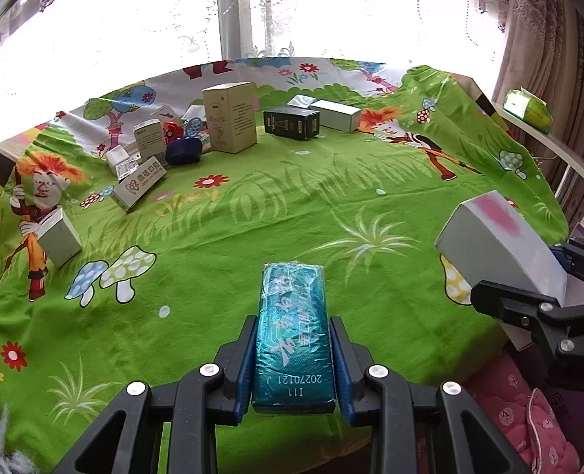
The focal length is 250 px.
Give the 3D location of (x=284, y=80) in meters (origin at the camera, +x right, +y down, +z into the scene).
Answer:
(-0.017, -0.351, 0.483)

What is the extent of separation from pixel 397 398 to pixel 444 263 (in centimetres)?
15.7

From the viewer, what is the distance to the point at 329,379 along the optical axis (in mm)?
82

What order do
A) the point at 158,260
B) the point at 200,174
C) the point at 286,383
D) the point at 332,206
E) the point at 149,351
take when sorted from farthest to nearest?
the point at 200,174 > the point at 332,206 > the point at 158,260 > the point at 149,351 > the point at 286,383

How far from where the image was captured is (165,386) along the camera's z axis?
0.07m

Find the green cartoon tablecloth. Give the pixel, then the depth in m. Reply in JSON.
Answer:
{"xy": [297, 203], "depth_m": 0.236}

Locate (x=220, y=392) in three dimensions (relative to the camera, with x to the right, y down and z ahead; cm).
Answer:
(-2.3, 4.9, 6.7)

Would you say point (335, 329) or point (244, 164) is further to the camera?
point (244, 164)

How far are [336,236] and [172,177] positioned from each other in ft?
0.74

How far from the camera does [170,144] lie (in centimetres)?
31.1

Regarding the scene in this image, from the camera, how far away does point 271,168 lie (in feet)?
0.96

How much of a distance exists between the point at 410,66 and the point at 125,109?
0.64m

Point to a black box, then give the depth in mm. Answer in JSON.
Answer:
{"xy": [293, 123], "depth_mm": 349}

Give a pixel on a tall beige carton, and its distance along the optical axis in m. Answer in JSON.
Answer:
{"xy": [231, 117], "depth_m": 0.299}

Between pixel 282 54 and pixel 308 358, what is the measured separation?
64.4 cm

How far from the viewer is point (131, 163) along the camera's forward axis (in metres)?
0.29

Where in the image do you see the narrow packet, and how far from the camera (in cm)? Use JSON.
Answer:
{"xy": [295, 334], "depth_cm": 9.4}

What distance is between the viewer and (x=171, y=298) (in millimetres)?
158

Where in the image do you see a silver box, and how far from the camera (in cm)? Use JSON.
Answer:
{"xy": [336, 115], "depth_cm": 38.7}

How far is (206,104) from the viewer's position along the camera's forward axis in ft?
0.99

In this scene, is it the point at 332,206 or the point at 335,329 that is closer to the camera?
the point at 335,329

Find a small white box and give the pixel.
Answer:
(59, 236)

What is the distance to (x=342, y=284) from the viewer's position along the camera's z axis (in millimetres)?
169
